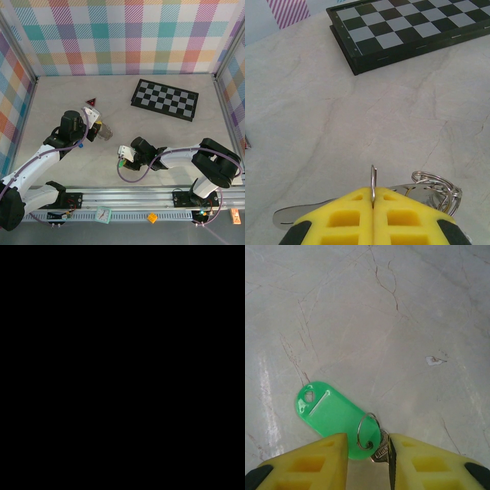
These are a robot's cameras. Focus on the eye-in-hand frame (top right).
**Question:** Depth reading at pixel (x=417, y=89)?
**Answer:** The range from the camera to pixel (x=417, y=89) is 35.1 centimetres.

**Question:** What distance separates pixel (x=399, y=232) from the camera?
**Answer:** The camera sees pixel (x=399, y=232) at a depth of 5.8 centimetres.

**Question:** distance camera pixel (x=270, y=142)
**Answer:** The distance between the lens and pixel (x=270, y=142) is 30.9 centimetres.

**Question:** I need to know if pixel (x=322, y=21) is closer than 20 centimetres to the camera. Reply YES or NO.
**Answer:** NO.

**Question:** depth of pixel (x=458, y=50)
**Answer:** Pixel (x=458, y=50) has a depth from the camera of 40.2 centimetres.

**Question:** Is pixel (x=271, y=54) nearer to the camera than pixel (x=475, y=162), or the other way round?
**Answer:** In the depth comparison of pixel (x=475, y=162) and pixel (x=271, y=54), the closer one is pixel (x=475, y=162).

**Question:** Tell me how far it is between pixel (x=458, y=50) and pixel (x=322, y=21).
**Answer:** The vector from pixel (x=458, y=50) to pixel (x=322, y=21) has a length of 32.2 centimetres.

